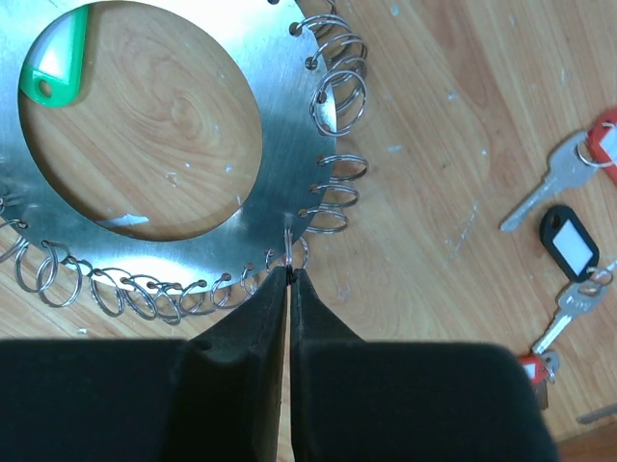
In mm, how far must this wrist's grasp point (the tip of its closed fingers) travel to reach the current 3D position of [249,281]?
33

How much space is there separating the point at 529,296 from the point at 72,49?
0.232 meters

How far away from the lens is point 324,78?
0.441 feet

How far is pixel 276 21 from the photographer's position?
5.00 inches

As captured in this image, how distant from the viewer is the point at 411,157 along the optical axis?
0.518 ft

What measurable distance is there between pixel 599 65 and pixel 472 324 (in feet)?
0.433

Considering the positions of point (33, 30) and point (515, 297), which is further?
point (515, 297)

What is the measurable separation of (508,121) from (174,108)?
0.441ft

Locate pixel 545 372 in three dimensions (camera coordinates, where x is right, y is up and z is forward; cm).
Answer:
(14.2, -8.5, 21.9)

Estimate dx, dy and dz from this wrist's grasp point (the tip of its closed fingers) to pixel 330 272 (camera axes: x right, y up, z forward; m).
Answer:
(0.018, -0.002, 0.030)

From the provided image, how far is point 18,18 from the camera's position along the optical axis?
121mm

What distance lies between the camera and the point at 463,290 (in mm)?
191

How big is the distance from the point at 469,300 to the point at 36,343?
0.197 meters

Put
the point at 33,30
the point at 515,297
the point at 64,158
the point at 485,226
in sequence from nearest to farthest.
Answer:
the point at 33,30 < the point at 64,158 < the point at 485,226 < the point at 515,297

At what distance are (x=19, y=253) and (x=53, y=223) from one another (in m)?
0.024

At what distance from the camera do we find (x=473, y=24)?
0.452ft

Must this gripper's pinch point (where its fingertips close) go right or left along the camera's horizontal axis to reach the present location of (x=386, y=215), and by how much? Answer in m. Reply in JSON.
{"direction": "right", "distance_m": 0.043}

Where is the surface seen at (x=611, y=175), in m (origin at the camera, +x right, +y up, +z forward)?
(0.139, 0.024, 0.168)

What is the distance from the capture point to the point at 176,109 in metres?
0.141

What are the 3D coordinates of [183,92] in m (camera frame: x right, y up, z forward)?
(-0.045, 0.050, 0.139)

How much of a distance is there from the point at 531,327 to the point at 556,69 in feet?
0.445

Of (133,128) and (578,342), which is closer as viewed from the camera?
(133,128)

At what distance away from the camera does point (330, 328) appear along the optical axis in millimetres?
87

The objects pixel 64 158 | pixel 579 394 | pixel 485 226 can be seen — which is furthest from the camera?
pixel 579 394

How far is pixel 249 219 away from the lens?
158mm

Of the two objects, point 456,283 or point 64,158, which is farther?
point 456,283

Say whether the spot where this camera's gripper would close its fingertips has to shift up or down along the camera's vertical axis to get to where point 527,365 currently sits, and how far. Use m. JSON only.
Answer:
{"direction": "down", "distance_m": 0.059}
